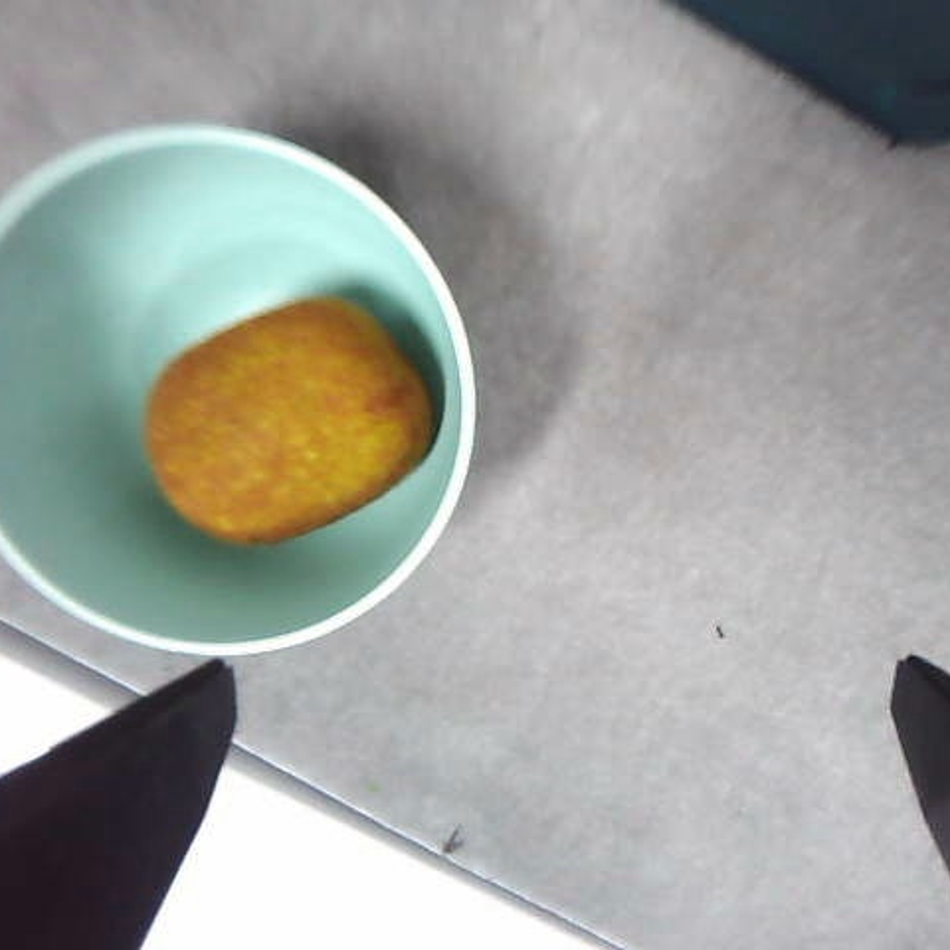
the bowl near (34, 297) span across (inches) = 5
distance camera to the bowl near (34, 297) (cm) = 22
